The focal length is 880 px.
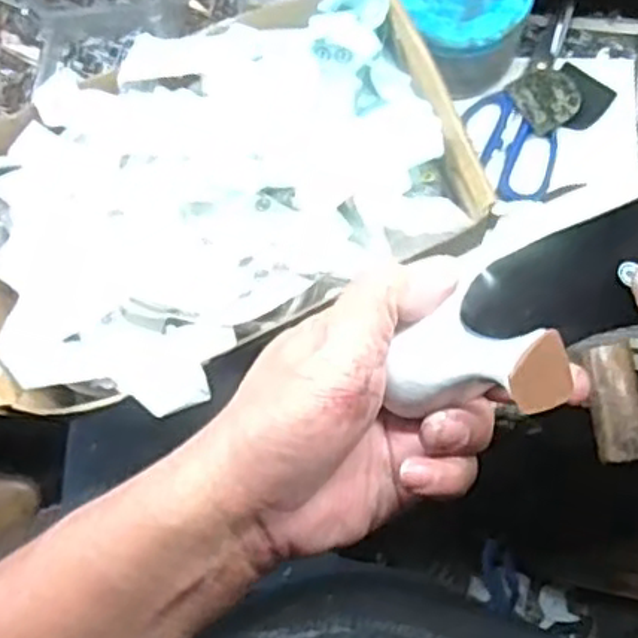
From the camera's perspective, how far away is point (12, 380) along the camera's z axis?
542mm

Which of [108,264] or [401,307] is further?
[108,264]

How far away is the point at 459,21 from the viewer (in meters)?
0.575

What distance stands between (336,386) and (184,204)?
0.242 metres

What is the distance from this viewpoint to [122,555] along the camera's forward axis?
32.3cm

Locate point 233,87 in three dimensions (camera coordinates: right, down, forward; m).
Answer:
(-0.053, -0.145, 0.547)

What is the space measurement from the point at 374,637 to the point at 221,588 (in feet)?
0.197

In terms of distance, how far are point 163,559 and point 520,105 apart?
44.0 cm

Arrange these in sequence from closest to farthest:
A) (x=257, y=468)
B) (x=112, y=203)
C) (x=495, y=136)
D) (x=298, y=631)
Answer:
1. (x=257, y=468)
2. (x=298, y=631)
3. (x=112, y=203)
4. (x=495, y=136)

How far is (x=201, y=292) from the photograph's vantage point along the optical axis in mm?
553

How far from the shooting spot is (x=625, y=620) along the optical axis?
115.5 centimetres

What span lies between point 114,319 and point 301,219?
13.0 cm

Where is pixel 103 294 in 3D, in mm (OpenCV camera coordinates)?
(-129, -16, 548)

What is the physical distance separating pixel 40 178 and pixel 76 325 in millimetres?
93

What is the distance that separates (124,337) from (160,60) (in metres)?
0.174

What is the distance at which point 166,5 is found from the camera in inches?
25.98

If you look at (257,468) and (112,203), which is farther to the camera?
(112,203)

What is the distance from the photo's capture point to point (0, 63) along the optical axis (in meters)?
0.666

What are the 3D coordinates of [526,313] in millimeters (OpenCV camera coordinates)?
(84, -2, 350)

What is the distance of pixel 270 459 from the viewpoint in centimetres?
31.5

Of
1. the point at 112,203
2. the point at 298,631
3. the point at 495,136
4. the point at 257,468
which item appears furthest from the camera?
the point at 495,136

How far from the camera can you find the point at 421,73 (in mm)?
548

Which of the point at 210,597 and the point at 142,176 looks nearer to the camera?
the point at 210,597
